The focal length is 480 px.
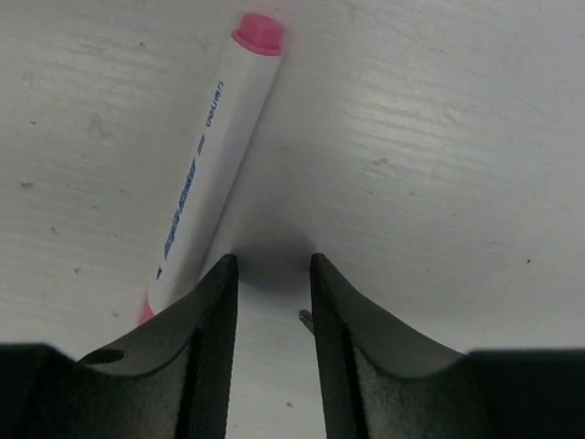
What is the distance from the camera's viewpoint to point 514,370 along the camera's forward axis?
3.4 centimetres

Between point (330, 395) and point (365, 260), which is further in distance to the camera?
point (365, 260)

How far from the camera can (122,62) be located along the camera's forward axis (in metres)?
0.118

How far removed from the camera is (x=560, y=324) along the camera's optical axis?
0.558ft

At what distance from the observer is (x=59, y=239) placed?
0.145m

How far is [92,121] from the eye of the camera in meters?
0.126

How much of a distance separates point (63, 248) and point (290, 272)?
0.071 meters

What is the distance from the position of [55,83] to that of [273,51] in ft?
0.188

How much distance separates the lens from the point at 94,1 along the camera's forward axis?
111 millimetres

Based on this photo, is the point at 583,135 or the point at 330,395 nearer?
the point at 330,395

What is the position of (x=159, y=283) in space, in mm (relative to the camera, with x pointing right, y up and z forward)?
(-43, -20, 153)

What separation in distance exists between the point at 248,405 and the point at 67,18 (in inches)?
5.75

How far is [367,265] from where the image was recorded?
0.504 ft

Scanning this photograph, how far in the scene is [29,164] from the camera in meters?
0.132

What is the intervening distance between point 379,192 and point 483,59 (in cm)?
4.5

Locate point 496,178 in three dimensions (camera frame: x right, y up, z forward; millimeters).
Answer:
(59, 12, 139)

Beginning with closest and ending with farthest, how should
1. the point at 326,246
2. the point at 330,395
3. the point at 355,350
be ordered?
the point at 355,350 < the point at 330,395 < the point at 326,246

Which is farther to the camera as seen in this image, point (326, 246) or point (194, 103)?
point (326, 246)

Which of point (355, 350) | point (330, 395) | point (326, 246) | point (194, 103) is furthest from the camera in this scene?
point (326, 246)

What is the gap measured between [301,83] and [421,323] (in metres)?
0.093

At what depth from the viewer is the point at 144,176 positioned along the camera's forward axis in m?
0.135

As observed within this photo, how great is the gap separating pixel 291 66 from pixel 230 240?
0.056 metres

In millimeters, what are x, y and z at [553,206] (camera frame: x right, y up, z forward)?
(78, 4, 145)
